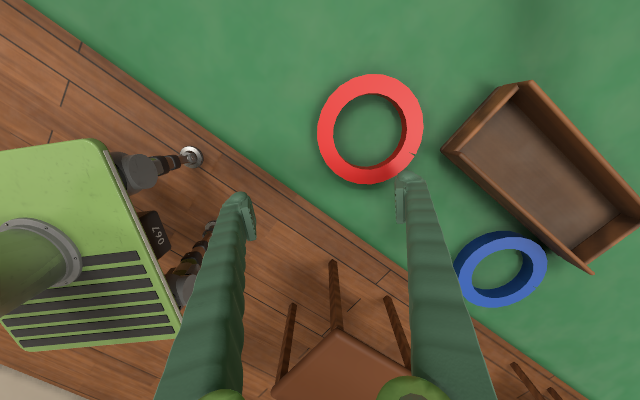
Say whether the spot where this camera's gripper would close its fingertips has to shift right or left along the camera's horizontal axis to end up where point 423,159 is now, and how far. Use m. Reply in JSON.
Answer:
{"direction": "right", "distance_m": 0.112}

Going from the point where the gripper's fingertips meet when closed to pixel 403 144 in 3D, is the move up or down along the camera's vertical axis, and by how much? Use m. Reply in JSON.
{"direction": "up", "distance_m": 0.056}

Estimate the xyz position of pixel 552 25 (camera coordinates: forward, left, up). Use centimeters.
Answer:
(21.0, -21.3, 16.0)

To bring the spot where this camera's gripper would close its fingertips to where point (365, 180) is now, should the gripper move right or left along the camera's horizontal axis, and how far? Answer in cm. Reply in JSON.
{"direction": "right", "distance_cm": 4.6}

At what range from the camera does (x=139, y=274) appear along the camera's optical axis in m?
0.59

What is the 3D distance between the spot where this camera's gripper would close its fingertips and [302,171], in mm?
47

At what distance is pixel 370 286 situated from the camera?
123.4 centimetres

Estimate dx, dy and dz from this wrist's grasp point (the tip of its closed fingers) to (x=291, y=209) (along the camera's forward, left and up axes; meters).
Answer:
(0.853, 0.139, -0.045)

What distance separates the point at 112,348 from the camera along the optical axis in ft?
4.66

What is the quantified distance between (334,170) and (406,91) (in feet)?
0.33

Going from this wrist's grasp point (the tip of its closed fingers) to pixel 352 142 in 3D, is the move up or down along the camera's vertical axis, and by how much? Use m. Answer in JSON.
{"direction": "up", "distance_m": 0.062}

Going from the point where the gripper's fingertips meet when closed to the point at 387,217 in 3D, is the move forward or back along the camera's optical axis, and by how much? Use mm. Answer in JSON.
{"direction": "forward", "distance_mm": 43}

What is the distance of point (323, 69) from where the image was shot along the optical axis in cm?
22.4

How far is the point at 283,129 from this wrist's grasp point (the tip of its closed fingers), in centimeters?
8.7

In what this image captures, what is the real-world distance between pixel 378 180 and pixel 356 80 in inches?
3.95

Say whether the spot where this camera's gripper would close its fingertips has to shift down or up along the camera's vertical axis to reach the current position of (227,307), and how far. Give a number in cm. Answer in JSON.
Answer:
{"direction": "down", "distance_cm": 4.3}

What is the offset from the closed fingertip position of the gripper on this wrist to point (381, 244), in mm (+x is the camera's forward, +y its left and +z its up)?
(58, -75, -57)

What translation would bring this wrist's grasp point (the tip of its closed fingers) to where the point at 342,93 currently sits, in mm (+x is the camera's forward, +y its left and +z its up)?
(-17, -18, 101)

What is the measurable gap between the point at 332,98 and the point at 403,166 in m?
0.10

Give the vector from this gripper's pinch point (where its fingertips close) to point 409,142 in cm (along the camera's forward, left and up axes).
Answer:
(-0.3, -8.8, 5.8)
